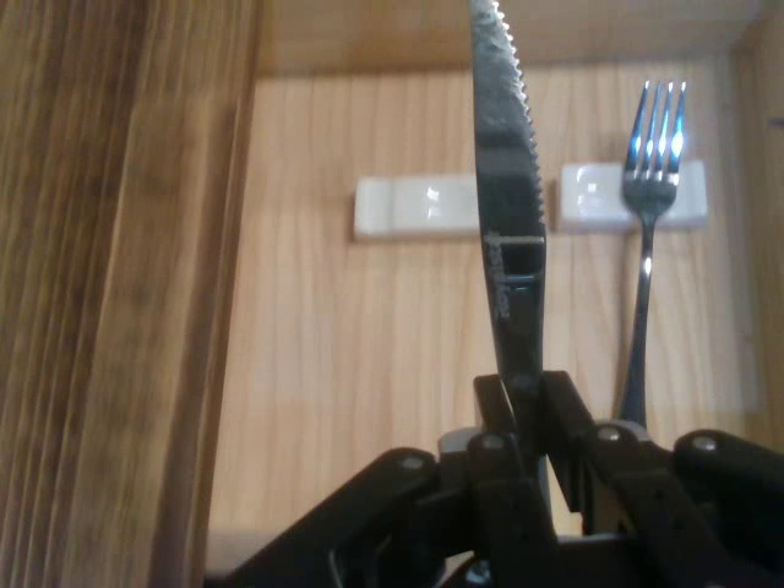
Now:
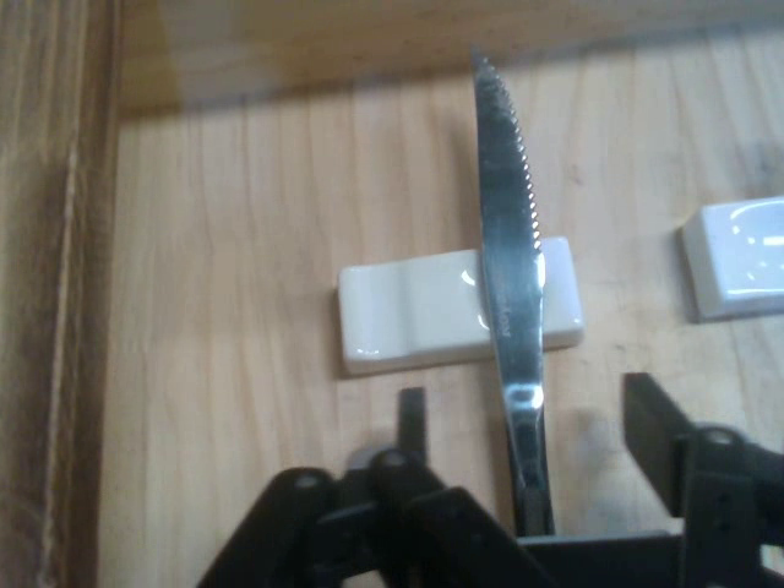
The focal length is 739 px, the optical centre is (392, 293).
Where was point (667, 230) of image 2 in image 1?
[549, 179]
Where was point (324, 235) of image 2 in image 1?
[351, 161]
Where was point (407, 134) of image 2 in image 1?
[408, 105]
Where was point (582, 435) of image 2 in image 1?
[480, 286]
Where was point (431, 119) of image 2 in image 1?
[423, 98]
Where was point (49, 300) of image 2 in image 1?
[224, 169]
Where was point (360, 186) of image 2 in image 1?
[376, 134]
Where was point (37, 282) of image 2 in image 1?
[219, 161]
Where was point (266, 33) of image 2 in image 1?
[330, 38]
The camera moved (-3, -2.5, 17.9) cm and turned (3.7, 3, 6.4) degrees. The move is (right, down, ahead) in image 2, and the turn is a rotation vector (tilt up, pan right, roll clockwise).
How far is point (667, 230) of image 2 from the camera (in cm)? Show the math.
Match in image 1: (549, 179)
Lens distortion: small
Corrected for the turn = (549, 179) rotated by (-3.7, -3, -6.4) degrees = (497, 214)
Parallax in x = 497 - 667 = -170 px
Pixels from centre = 497 - 392 = 105 px
Depth = (focal length × move right - pixels from centre × move ahead) / parallax = (739 × (-3) - 105 × 17.9) / (-170) = (-2217 - 1879.5) / (-170) = -4096.5 / (-170) = 24.1 cm
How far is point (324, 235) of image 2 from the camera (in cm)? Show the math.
Match in image 1: (351, 161)
Lens distortion: small
Corrected for the turn = (351, 161) rotated by (-3.7, -3, -6.4) degrees = (301, 217)
Parallax in x = 301 - 324 = -23 px
Pixels from centre = 301 - 392 = -91 px
Depth = (focal length × move right - pixels from centre × move ahead) / parallax = (739 × (-3) - (-91) × 17.9) / (-23) = (-2217 - (-1628.9)) / (-23) = -588.1 / (-23) = 25.6 cm
